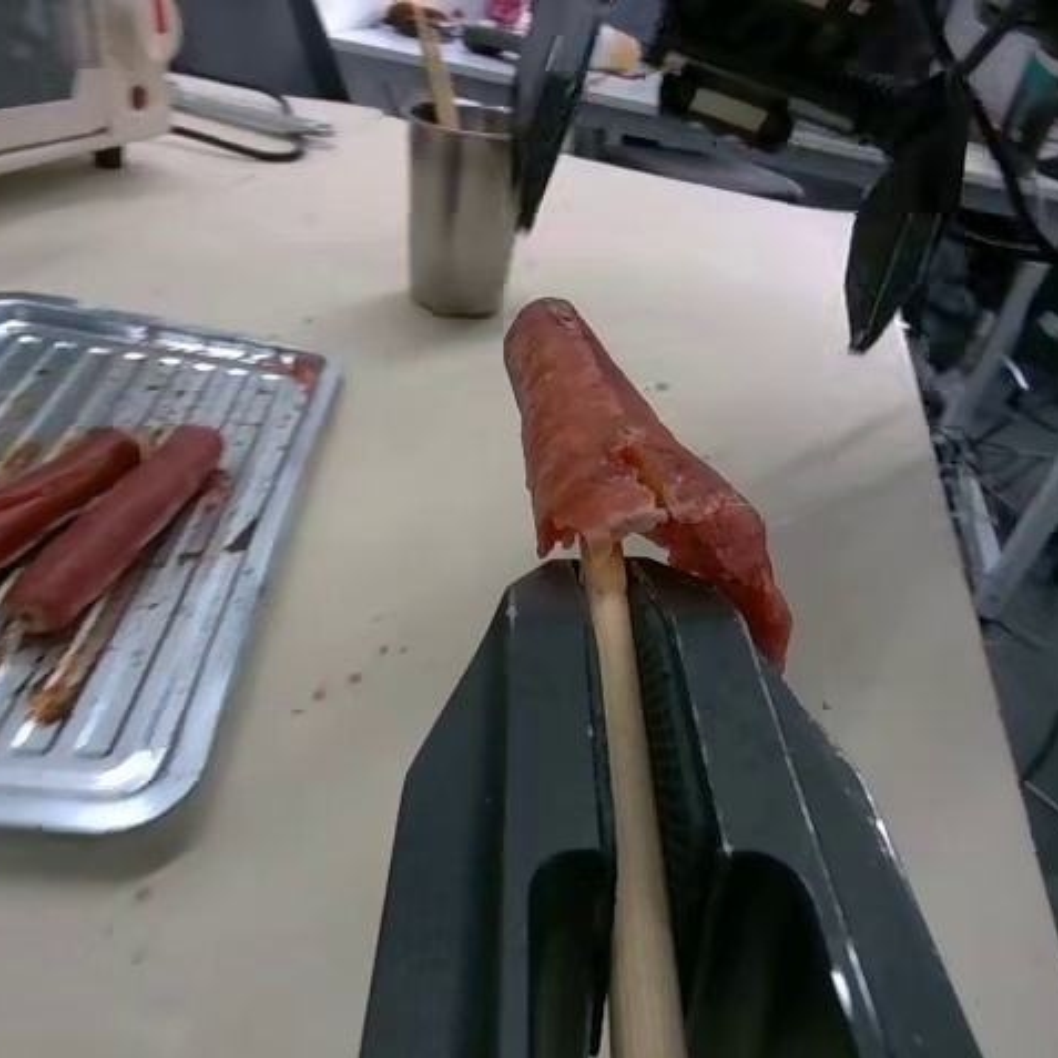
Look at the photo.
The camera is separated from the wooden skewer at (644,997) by 6.0cm.
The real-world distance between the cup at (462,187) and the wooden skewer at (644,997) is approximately 38.2cm.
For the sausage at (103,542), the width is 1.7cm.
